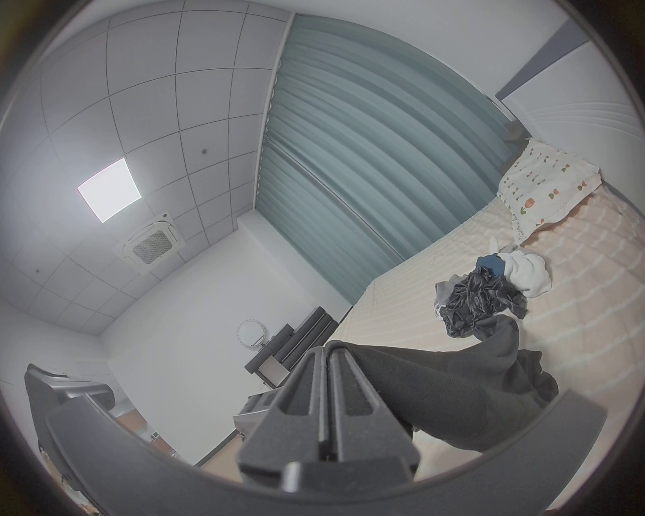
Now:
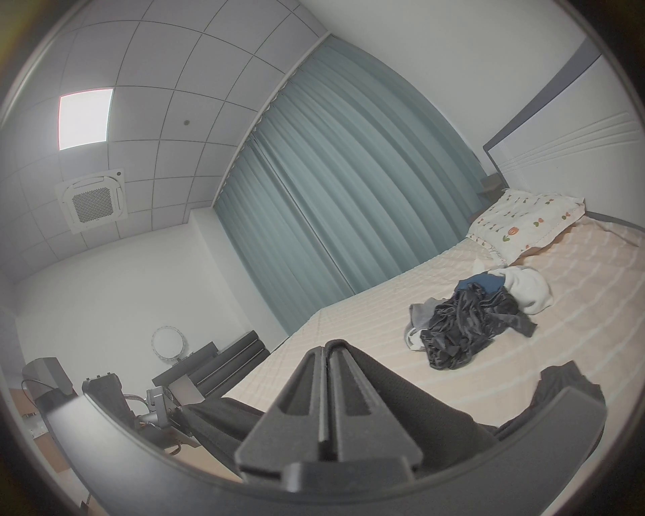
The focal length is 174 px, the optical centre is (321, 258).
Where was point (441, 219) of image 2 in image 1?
[472, 174]
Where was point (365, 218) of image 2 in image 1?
[397, 187]
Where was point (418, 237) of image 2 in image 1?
[452, 196]
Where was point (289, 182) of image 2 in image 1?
[316, 170]
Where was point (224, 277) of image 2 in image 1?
[284, 267]
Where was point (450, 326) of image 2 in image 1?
[461, 304]
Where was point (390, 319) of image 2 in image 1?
[428, 290]
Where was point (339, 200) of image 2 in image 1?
[367, 176]
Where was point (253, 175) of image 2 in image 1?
[281, 171]
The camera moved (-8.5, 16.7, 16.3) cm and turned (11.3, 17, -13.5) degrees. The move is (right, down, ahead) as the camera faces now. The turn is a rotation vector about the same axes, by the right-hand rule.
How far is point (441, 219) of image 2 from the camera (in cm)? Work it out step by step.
Same point in image 1: (472, 174)
Lens distortion: too large to triangulate
Depth: about 129.8 cm
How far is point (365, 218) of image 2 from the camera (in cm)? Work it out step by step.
Same point in image 1: (397, 187)
Lens distortion: too large to triangulate
Depth: about 164.7 cm
